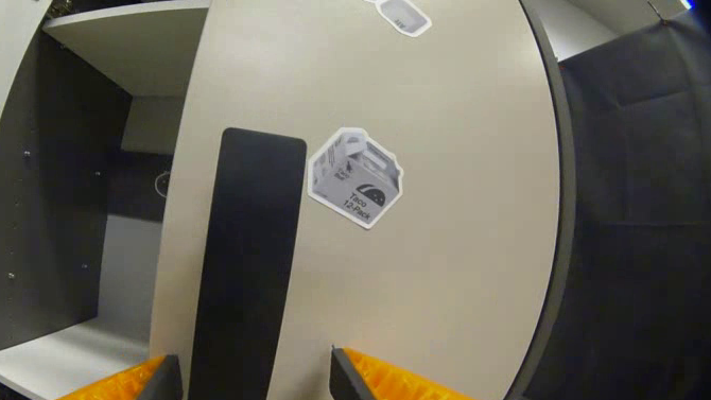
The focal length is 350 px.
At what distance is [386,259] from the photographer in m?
0.169

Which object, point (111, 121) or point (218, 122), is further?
point (111, 121)

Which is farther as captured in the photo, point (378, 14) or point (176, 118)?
point (176, 118)

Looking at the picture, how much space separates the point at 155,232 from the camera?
0.412 meters

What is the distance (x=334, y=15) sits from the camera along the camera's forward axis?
0.172m

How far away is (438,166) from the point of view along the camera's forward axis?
0.594ft

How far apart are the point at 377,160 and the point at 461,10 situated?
0.494ft

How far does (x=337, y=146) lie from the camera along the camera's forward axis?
0.165 m

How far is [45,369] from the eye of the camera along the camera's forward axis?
198 mm

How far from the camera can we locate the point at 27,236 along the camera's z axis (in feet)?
0.769

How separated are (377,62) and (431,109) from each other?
0.137ft

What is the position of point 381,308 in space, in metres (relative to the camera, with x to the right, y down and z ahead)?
(0.016, 0.062, 0.167)

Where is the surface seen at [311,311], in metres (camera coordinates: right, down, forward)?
(-0.019, 0.061, 0.157)

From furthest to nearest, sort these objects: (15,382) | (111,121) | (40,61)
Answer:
1. (111,121)
2. (40,61)
3. (15,382)

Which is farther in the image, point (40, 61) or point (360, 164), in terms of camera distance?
point (40, 61)

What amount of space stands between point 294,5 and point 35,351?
46.4cm

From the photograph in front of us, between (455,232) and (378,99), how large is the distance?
0.295 ft

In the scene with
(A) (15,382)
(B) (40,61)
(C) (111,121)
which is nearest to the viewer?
(A) (15,382)

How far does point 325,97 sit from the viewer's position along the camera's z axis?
166 millimetres

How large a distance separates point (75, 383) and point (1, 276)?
0.154m

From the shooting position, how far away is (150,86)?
1.306 ft

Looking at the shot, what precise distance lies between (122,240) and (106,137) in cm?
17.7

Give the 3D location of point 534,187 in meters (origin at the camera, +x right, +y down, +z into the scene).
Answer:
(0.120, -0.009, 0.202)
